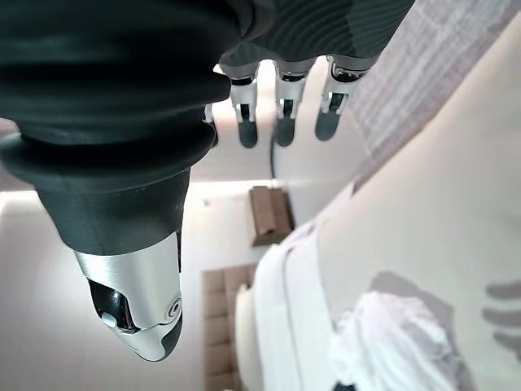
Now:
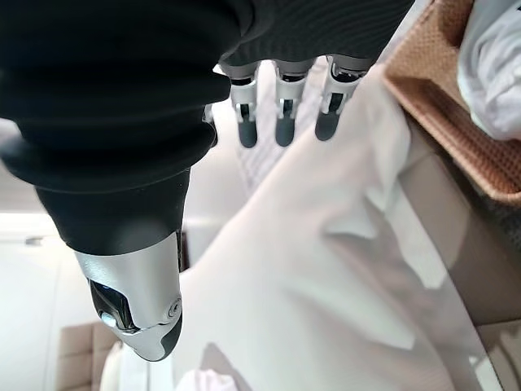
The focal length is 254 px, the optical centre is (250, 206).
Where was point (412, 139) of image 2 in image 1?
out of view
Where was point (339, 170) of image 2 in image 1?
out of view
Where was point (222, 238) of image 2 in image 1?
[380, 184]
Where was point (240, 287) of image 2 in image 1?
[417, 227]
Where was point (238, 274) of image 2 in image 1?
[413, 215]
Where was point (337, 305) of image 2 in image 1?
out of view
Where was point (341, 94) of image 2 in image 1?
on the gripper
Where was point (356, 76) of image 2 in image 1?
on the gripper
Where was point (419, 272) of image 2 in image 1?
out of view
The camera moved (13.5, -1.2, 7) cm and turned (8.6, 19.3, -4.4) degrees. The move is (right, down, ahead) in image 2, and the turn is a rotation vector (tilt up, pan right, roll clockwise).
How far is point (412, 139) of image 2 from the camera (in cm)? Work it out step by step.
Match in image 1: out of view, so can't triangulate
Depth ≈ 40.5 cm
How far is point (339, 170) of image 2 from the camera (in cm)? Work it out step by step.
Match in image 1: out of view, so can't triangulate
Depth ≈ 39.4 cm
